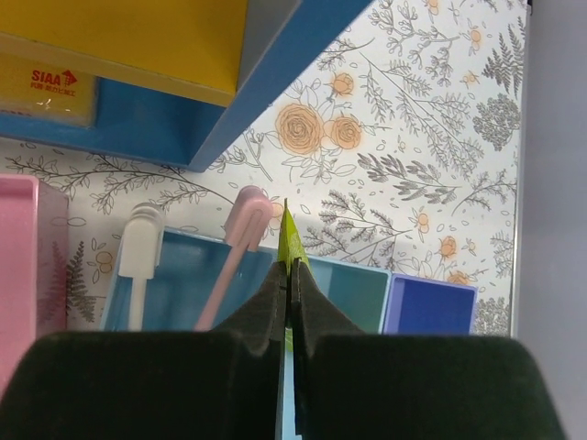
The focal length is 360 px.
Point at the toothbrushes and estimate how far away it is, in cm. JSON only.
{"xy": [142, 249], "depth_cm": 14.8}
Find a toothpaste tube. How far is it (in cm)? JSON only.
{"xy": [288, 234], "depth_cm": 14.6}
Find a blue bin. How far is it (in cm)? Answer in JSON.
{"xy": [353, 289], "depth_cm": 24.5}
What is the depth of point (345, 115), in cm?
29.1
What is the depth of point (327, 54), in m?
0.286
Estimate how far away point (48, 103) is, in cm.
18.0
